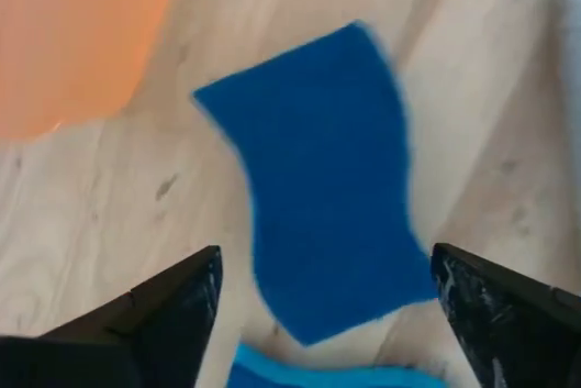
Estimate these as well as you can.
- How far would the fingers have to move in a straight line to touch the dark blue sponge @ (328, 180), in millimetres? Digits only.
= 42
